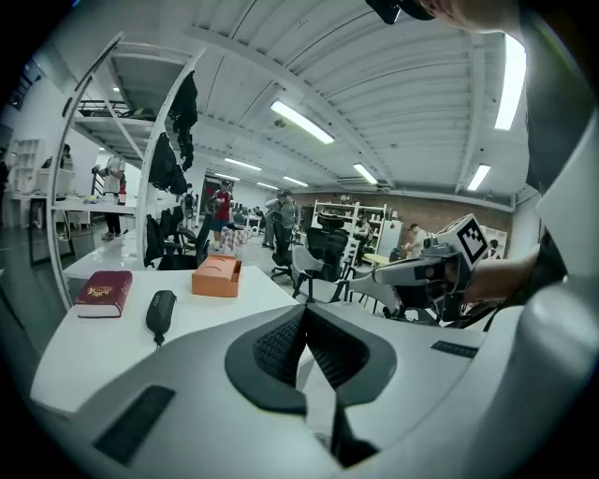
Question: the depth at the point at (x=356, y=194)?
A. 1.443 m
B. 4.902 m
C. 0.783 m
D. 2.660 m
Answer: B

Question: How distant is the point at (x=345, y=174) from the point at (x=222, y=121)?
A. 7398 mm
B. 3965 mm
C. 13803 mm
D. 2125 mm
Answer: B

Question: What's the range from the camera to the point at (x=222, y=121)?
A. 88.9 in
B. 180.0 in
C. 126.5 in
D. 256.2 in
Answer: A

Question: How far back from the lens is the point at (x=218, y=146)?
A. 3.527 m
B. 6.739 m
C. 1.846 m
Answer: A

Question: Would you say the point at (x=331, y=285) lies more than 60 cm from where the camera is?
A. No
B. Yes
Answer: B

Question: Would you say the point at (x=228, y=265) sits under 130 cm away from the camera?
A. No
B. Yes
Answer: B

